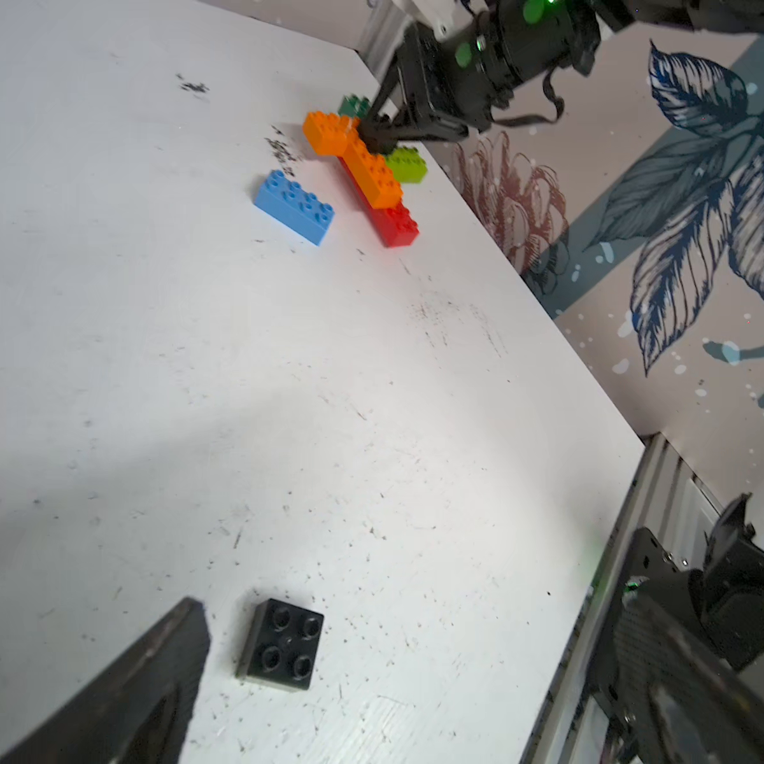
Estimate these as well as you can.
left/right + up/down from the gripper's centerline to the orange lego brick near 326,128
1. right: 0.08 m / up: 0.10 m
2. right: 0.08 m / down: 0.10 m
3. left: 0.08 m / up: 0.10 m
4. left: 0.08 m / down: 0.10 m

3

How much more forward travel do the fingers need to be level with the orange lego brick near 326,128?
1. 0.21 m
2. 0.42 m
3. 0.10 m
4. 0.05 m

2

